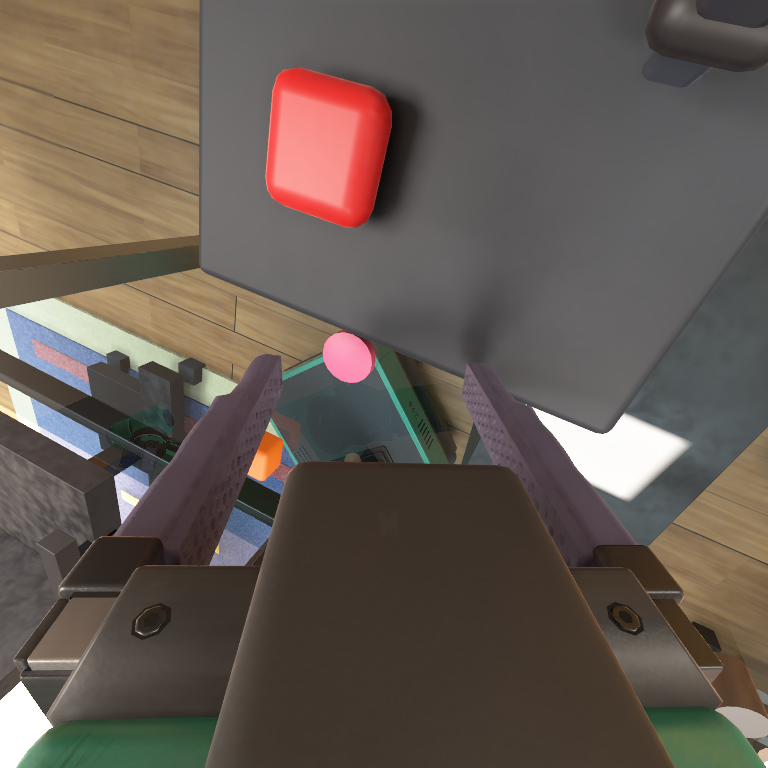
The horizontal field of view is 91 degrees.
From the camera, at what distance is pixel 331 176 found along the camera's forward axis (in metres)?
0.148

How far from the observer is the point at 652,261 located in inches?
5.62

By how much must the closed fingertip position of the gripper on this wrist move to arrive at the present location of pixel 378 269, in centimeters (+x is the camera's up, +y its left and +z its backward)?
(5.1, -0.2, -1.3)

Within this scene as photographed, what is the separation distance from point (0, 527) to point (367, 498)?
1.842 meters

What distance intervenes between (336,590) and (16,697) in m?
4.655

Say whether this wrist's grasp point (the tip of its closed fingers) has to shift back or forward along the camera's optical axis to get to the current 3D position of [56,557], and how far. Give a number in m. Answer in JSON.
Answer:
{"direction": "forward", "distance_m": 0.728}

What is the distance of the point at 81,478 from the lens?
980mm

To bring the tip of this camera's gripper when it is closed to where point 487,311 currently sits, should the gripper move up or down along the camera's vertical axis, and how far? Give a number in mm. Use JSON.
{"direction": "up", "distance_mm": 29}

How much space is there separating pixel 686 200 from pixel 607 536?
124 mm

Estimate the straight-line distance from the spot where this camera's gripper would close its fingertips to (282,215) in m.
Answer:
0.094

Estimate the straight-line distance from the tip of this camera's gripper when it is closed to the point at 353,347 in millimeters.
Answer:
53

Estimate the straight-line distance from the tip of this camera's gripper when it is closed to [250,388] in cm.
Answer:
5.6

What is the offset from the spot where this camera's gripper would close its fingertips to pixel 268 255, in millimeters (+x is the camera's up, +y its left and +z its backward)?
(64, 57, -31)

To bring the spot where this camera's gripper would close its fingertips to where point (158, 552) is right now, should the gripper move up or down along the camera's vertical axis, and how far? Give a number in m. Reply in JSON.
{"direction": "down", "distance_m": 0.035}

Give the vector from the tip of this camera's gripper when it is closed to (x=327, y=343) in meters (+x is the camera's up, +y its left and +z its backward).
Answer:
(0.020, 0.029, -0.055)

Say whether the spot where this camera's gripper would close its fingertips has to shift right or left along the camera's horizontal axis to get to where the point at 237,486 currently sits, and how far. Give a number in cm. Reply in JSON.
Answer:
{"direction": "left", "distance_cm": 3.7}

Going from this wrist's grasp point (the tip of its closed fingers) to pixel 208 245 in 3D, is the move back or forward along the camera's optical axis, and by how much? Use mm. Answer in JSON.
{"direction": "forward", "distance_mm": 42}

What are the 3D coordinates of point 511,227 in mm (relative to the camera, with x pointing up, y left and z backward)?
(64, -52, -155)

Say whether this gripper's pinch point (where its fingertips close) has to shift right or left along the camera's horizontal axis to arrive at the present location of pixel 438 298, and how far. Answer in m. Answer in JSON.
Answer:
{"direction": "right", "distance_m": 0.030}

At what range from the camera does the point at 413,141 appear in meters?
0.154
